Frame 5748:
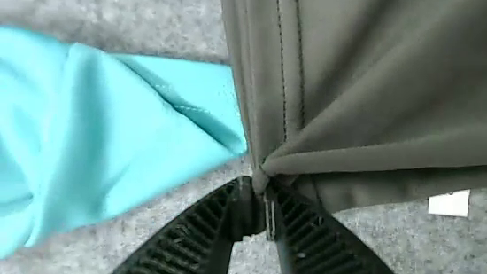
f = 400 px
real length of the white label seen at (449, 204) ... 1.4 centimeters
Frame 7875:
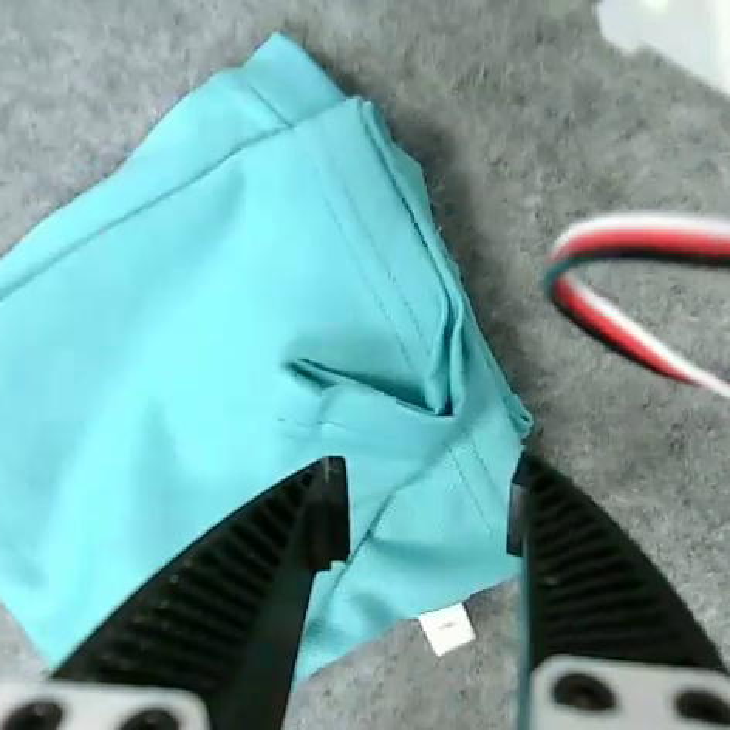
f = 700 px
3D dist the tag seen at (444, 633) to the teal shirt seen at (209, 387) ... 10.5 centimeters
